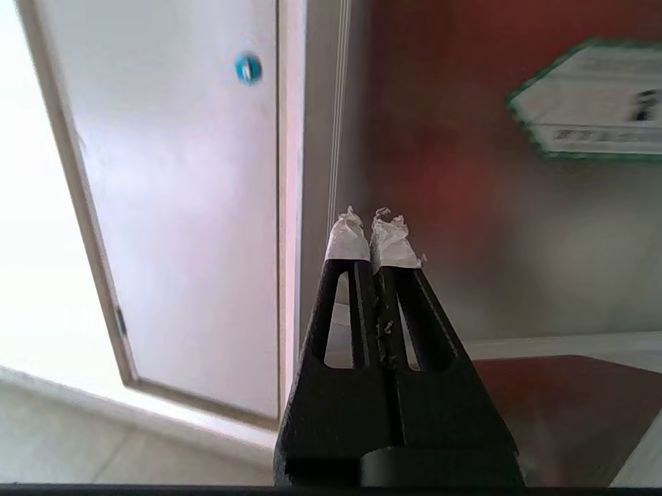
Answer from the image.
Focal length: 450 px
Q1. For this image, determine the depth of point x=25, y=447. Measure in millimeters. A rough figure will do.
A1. 1470 mm

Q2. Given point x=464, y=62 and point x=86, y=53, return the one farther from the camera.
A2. Point x=86, y=53

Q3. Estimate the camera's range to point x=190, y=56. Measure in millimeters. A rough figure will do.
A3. 868 mm

